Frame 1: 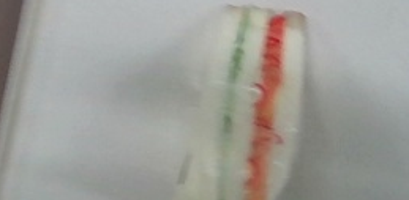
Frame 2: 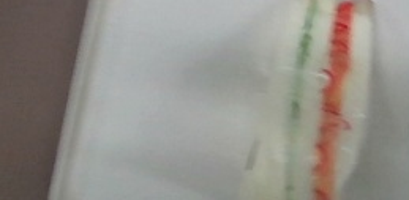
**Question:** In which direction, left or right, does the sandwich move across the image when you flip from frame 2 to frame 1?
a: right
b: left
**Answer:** b: left

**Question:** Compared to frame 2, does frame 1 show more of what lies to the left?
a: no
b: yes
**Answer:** a: no

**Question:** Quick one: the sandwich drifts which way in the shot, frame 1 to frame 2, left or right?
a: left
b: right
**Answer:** b: right

